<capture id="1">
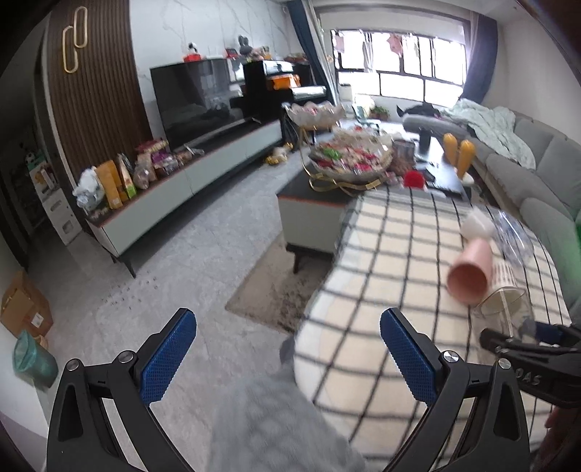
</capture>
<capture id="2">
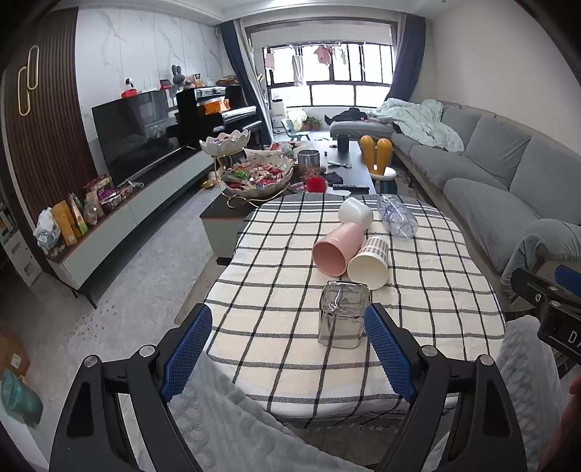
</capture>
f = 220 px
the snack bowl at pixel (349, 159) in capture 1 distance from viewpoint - 67.2 cm
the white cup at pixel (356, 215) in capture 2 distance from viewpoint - 48.2 cm
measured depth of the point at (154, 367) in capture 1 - 6.2 cm
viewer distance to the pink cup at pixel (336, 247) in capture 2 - 37.3 cm
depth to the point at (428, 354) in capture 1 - 6.4 cm
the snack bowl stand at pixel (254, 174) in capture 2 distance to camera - 84.5 cm
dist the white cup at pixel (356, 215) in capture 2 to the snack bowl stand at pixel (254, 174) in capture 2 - 50.9 cm
